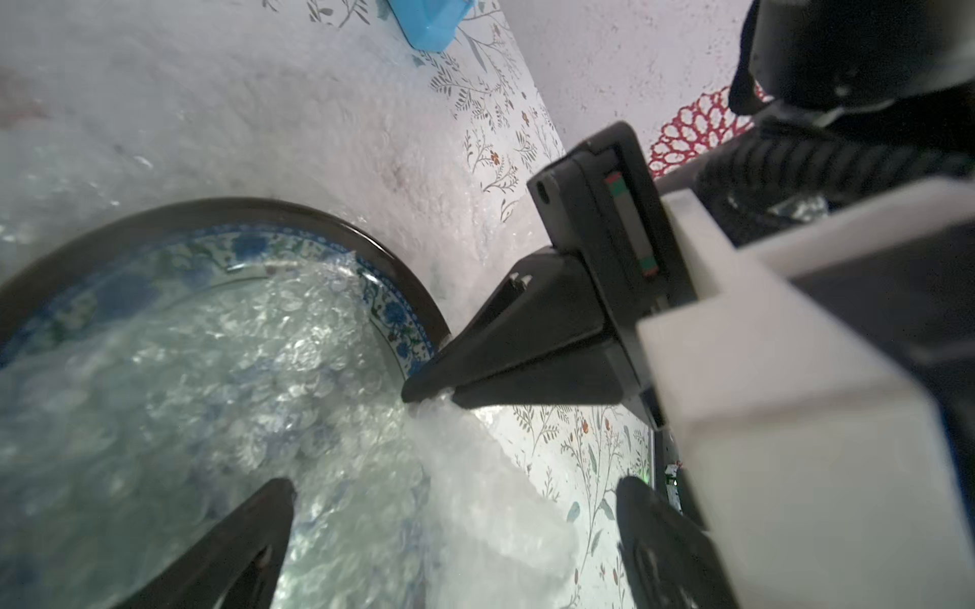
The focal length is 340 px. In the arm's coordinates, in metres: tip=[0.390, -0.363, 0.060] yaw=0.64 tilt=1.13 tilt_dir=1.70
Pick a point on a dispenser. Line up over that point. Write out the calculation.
Dispenser: at (427, 21)
Going straight down, the gripper lands at: (380, 489)
Error right in the picture: about 0.004 m
Error up in the picture: about 0.286 m
Picture right, in the arm's axes = (cos(yaw), sin(yaw)) = (cos(0.64), sin(0.64)) = (0.802, 0.597)
Picture up, in the arm's axes = (-sin(yaw), cos(yaw)) = (-0.597, 0.802)
Move = error right * picture right + error up * picture up = 0.004 * (0.802, 0.597) + 0.286 * (-0.597, 0.802) = (-0.168, 0.232) m
Target = tip + move = (0.390, -0.363) + (-0.168, 0.232) = (0.222, -0.131) m
Length of the move = sqrt((-0.168)^2 + 0.232^2) = 0.286 m
Lined up before moving (within 0.02 m)? 0.286 >= 0.02, so no
